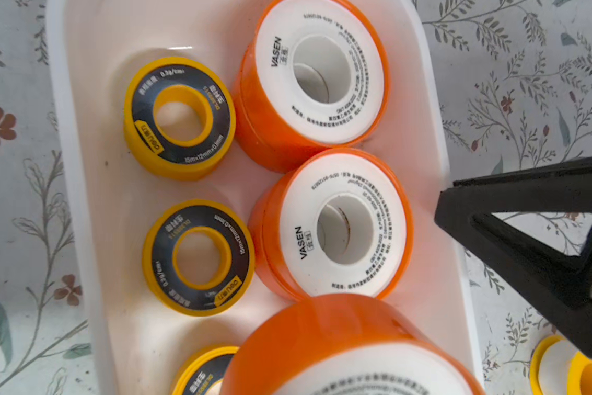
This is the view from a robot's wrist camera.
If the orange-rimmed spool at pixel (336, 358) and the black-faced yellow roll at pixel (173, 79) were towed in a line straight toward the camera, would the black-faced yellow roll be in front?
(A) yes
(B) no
B
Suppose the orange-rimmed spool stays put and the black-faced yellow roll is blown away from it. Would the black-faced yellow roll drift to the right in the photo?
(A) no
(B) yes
A
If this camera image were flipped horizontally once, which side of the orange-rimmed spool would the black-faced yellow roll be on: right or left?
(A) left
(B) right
B
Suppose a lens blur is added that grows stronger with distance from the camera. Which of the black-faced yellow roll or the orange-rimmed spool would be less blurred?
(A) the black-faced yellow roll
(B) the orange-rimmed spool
B
